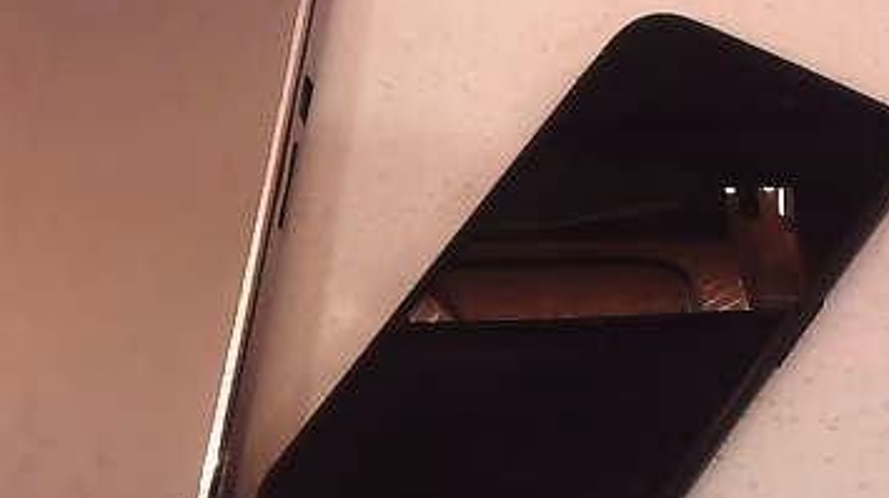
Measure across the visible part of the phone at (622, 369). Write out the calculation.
True size: about 8.1 cm
Endpoints: (451, 240), (720, 442)
Apparent size = sqrt((720 - 451)^2 + (442 - 240)^2) = 336 px
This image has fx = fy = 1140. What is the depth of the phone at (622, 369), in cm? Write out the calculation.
Distance = focal length * true size / apparent size = 1140 * 8.1 / 336 = 27.5 cm
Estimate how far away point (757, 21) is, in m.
0.295
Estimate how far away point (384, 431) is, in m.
0.258
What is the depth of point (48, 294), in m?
0.282
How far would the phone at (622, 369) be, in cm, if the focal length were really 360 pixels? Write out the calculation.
Distance = focal length * true size / apparent size = 360 * 8.1 / 336 = 8.7 cm
